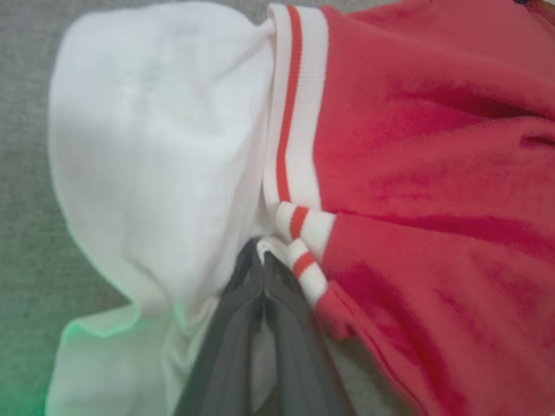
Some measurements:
how far away is point (44, 177) from the camera in this shot
[1] 73 millimeters [2] 48 millimeters
-> 1
Range to point (46, 248)?
[1] 233 millimeters [2] 422 millimeters [3] 71 millimeters [4] 128 millimeters
-> 3
Kindly provide the distance between point (29, 153) and point (8, 247).
[1] 8 millimeters [2] 46 millimeters [3] 25 millimeters [4] 14 millimeters
-> 3
Depth estimate for point (0, 264), please.
[1] 310 millimeters [2] 66 millimeters [3] 110 millimeters [4] 185 millimeters
-> 2
How far apart, point to point, are point (35, 205) and point (0, 264)?
-> 16 millimeters
